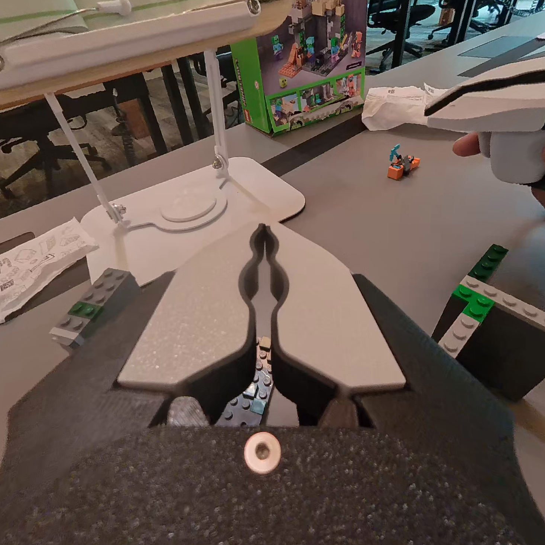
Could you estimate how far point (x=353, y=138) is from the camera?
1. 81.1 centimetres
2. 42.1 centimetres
2. 42.1 centimetres
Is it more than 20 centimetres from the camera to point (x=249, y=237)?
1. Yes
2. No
2. No
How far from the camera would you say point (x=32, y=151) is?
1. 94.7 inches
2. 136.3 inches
1. 94.7 inches
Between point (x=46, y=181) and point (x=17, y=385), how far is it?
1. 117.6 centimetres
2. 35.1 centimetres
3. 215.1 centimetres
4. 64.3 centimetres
3. 215.1 centimetres
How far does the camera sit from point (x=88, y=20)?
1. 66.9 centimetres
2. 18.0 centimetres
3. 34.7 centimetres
2. 18.0 centimetres
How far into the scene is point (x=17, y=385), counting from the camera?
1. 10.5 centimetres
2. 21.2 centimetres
2. 21.2 centimetres
